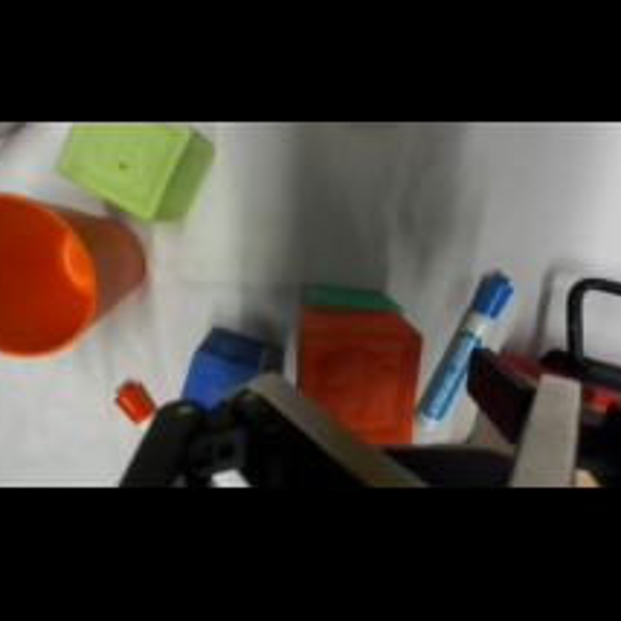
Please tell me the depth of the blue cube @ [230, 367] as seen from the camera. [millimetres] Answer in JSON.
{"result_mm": 211}
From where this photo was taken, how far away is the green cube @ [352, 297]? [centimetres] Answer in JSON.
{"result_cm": 22.5}
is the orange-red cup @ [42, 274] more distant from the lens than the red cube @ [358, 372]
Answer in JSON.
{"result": true}
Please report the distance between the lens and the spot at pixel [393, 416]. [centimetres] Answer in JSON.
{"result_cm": 16.4}
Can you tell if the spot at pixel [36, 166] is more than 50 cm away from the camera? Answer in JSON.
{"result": false}
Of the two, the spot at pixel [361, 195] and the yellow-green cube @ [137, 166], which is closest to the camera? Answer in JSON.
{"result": "yellow-green cube @ [137, 166]"}
